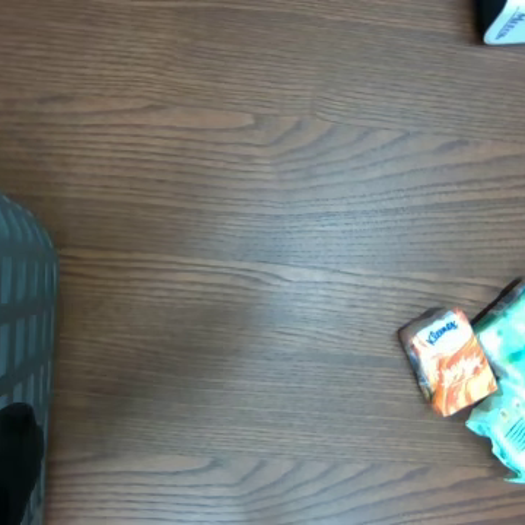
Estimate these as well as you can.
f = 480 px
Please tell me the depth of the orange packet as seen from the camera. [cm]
about 37.6cm
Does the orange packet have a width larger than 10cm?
no
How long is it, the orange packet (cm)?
about 8.0cm
